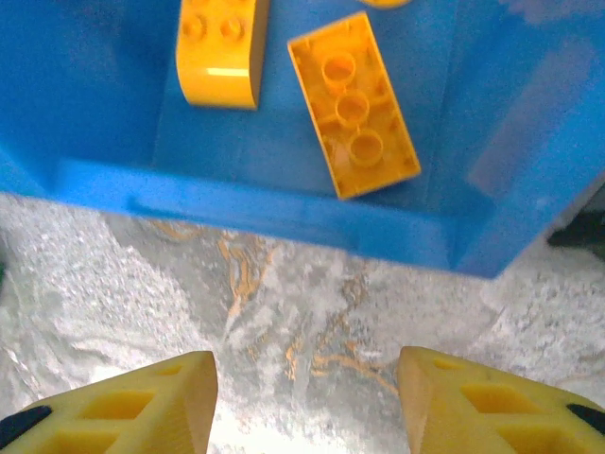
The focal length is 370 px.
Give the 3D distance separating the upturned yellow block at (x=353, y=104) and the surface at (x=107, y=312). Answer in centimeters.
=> That's roughly 15 cm.
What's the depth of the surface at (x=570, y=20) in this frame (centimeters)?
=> Its depth is about 6 cm.
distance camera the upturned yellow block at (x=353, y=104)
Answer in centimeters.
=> About 14 cm.
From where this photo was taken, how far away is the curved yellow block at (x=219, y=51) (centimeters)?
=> I'd estimate 15 cm.
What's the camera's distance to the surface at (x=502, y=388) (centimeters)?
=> I'd estimate 7 cm.
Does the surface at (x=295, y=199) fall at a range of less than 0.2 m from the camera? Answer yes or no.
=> yes
